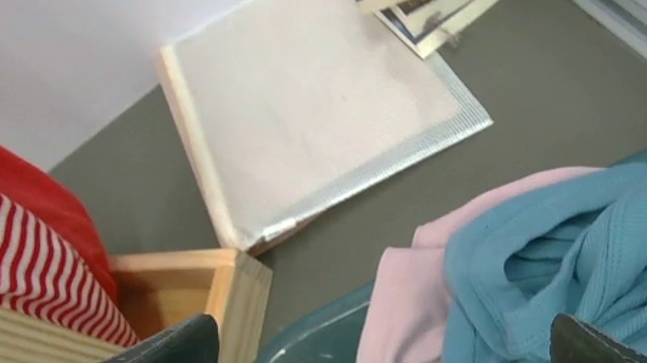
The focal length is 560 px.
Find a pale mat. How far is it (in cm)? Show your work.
Location: (312, 102)
Endpoints: (189, 159), (400, 43)
Apparent size = √((400 - 189)² + (159 - 43)²) = 241 px
Actual size ≈ 22.4 cm
Distance from the camera = focal length · actual size / apparent size = 560 · 22.4 / 241 = 52.0 cm
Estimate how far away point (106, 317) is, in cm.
39.6
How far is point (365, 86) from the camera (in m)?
0.508
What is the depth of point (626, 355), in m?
0.112
